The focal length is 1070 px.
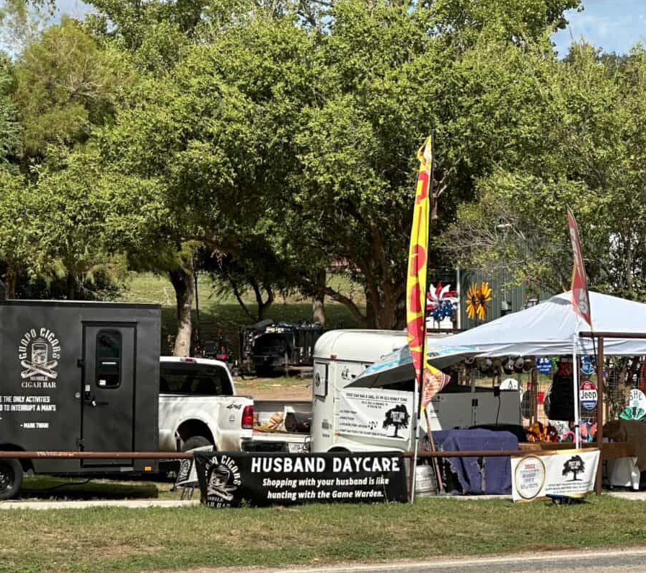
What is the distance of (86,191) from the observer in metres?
35.5

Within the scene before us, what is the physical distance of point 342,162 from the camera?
29.9 metres

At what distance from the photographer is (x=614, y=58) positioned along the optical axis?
2894 inches

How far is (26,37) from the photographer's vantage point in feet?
161

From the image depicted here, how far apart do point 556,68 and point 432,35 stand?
33.8 ft

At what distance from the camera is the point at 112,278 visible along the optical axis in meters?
46.4

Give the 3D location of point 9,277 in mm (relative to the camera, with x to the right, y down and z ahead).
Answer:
(-12720, -365, 43491)

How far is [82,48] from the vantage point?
47212 mm

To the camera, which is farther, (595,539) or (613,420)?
(613,420)

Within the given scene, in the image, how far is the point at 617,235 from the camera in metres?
23.2

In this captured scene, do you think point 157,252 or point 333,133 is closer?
point 333,133

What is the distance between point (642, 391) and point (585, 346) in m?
5.16

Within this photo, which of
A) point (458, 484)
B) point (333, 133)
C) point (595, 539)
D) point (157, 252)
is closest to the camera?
point (595, 539)

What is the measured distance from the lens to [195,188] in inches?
1303

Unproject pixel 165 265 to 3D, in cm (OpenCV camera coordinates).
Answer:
(-624, -84, 4256)

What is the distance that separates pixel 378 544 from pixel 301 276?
3109cm

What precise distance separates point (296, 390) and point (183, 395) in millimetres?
20258

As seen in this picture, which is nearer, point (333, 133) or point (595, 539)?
point (595, 539)

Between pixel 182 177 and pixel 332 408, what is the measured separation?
16860mm

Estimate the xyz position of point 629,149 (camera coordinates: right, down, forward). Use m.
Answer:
(6.36, -2.85, 22.25)

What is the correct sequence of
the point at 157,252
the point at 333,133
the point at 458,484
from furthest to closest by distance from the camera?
1. the point at 157,252
2. the point at 333,133
3. the point at 458,484

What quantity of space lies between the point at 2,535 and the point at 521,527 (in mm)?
5726

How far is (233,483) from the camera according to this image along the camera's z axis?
43.6ft
